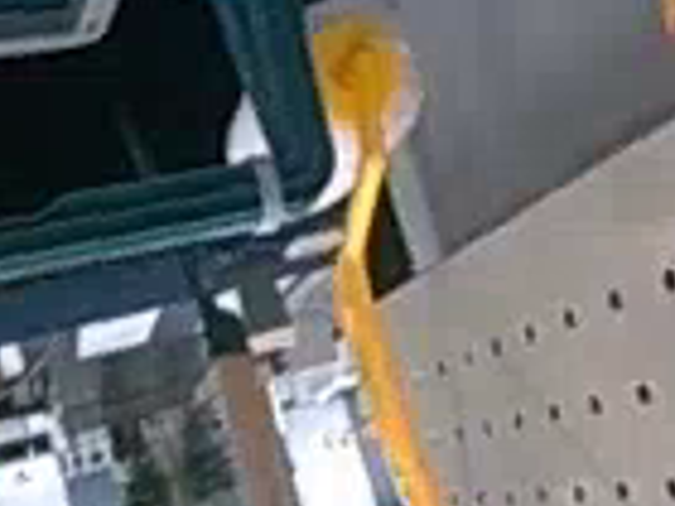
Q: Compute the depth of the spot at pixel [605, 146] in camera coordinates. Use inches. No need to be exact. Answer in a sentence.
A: Its depth is about 14 inches.
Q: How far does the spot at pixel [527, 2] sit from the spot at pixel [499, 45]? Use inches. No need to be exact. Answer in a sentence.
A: My estimate is 1 inch.
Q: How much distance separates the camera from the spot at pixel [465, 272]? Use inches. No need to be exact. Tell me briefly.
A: About 16 inches from the camera.
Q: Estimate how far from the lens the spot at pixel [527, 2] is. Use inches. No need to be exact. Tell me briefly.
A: Looks like 15 inches.
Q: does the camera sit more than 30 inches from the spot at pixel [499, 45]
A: no
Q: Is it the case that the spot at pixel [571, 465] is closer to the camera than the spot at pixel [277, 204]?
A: no
